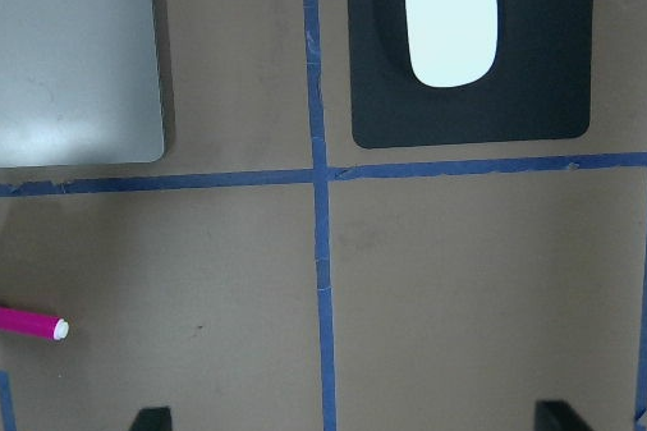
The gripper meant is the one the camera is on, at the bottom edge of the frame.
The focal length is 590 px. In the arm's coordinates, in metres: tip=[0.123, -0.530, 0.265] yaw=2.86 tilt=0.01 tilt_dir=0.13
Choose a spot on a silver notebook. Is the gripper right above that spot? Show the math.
Silver notebook: pixel (26, 65)
Where the gripper would land: (326, 240)
Error right in the image ≈ -0.199 m
Error up in the image ≈ 0.128 m
Image right, in the arm's axes = (cos(yaw), sin(yaw)) = (cos(2.86), sin(2.86)) = (-0.961, 0.278)
Image up, in the arm's axes = (-sin(yaw), cos(yaw)) = (-0.278, -0.961)
Move = error right × image right + error up × image up = -0.199 × (-0.961, 0.278) + 0.128 × (-0.278, -0.961) = (0.156, -0.178) m
Goal = tip + move = (0.123, -0.530) + (0.156, -0.178) = (0.279, -0.708) m
Distance to move = √(0.156² + (-0.178)²) = 0.237 m
Lined up (within 0.02 m)? 0.237 ≥ 0.02, so no
